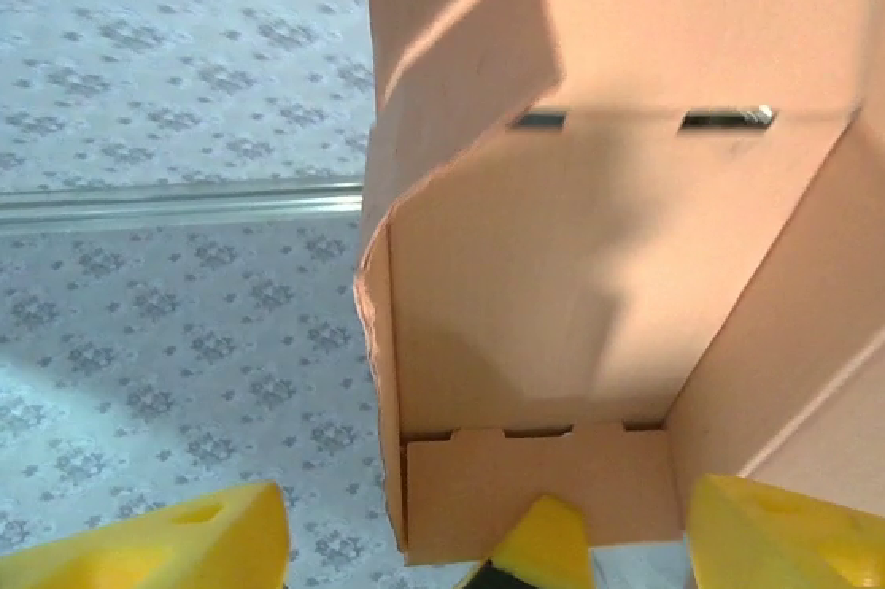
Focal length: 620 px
The Euclidean distance from the gripper fingertips to the paper box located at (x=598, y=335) is 9 cm.
